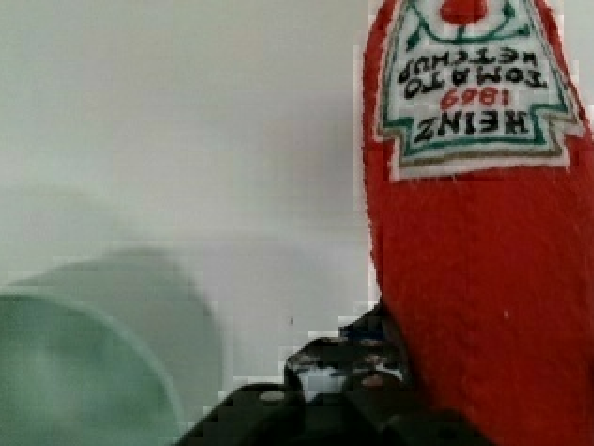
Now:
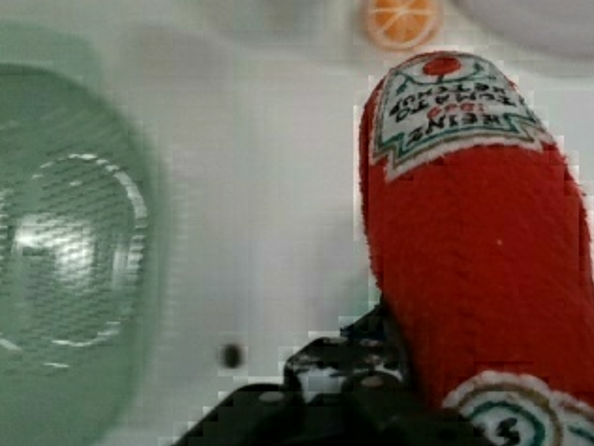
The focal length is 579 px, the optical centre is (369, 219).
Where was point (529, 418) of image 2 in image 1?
moved
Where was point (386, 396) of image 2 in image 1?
on the gripper
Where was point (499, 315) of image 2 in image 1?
moved
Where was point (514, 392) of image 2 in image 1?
moved
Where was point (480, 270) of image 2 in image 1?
moved
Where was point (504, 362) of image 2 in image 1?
moved
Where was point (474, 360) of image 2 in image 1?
moved
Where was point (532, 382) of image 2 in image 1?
moved
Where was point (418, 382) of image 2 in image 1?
on the gripper
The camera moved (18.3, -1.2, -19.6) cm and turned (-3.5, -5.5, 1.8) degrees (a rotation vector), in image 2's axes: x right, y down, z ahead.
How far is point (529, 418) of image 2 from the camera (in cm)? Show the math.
In image 1: it moved, so can't triangulate
Estimated depth ~ 11.3 cm
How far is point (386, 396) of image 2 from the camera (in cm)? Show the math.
In image 1: it moves with the camera, so can't triangulate
Estimated depth ~ 10.4 cm
